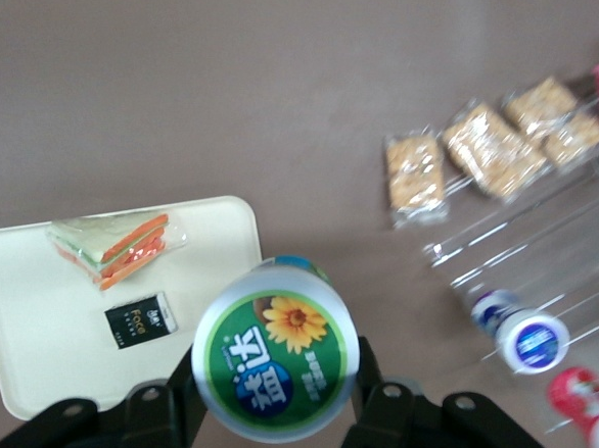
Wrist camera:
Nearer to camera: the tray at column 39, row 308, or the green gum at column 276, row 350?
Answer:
green gum
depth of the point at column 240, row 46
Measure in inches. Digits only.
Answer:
19.1
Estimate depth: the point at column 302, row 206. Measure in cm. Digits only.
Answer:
50.9
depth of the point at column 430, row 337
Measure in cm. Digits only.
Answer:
52.7
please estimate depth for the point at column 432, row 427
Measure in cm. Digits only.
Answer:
9.8
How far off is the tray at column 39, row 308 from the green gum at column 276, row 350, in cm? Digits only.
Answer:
53.6
